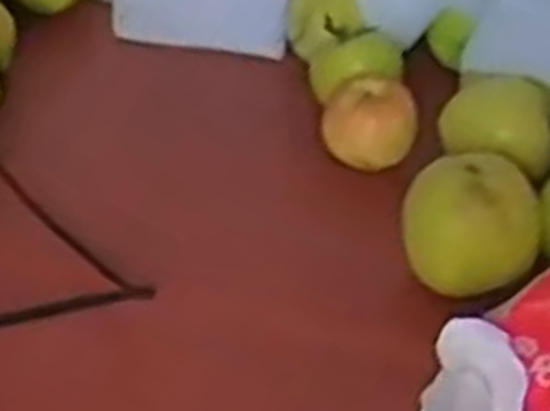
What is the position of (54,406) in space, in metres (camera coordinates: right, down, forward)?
(-0.103, 0.094, 0.569)

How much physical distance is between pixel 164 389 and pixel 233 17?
319 mm

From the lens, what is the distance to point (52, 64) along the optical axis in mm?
819

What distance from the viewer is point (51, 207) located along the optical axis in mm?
669

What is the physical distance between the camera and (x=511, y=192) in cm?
61.1

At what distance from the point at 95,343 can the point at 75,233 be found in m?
0.083

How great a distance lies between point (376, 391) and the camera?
600 mm

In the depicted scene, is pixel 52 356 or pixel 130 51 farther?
pixel 130 51

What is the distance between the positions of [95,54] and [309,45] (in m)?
0.148

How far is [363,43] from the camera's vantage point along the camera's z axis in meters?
0.741

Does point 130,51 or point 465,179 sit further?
point 130,51

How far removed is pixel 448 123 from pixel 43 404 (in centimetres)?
27.0

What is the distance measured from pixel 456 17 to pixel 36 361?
1.088 feet

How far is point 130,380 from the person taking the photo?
58.4 cm

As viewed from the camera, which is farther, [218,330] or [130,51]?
[130,51]

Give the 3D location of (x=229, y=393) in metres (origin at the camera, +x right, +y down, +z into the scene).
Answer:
(-0.022, 0.090, 0.589)

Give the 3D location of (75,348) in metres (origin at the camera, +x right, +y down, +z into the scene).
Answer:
(-0.097, 0.070, 0.596)

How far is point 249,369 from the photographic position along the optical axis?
23.56 inches

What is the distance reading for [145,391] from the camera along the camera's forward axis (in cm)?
58.1

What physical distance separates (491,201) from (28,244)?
0.244 meters

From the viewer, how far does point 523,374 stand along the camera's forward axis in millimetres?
550
